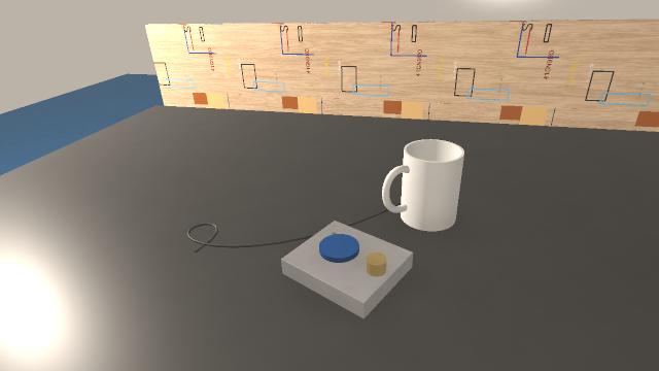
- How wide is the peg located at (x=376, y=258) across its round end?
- 0.02 metres
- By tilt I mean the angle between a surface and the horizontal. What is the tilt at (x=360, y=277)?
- 0 deg
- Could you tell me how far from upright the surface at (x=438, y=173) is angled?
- 0 deg
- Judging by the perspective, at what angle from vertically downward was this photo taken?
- 62 deg
